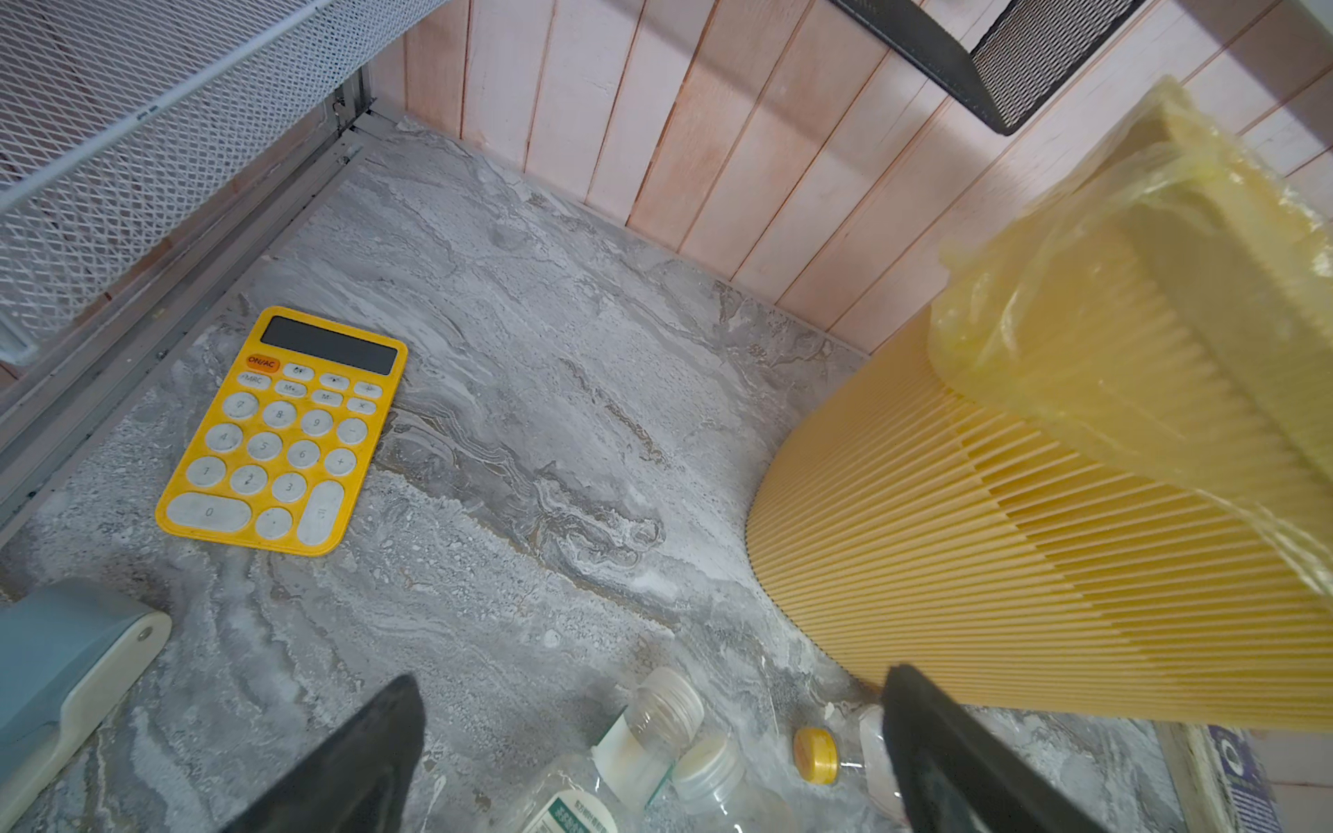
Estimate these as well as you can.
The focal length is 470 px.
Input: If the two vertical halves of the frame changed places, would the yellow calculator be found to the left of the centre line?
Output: No
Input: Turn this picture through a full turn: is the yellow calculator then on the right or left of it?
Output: Left
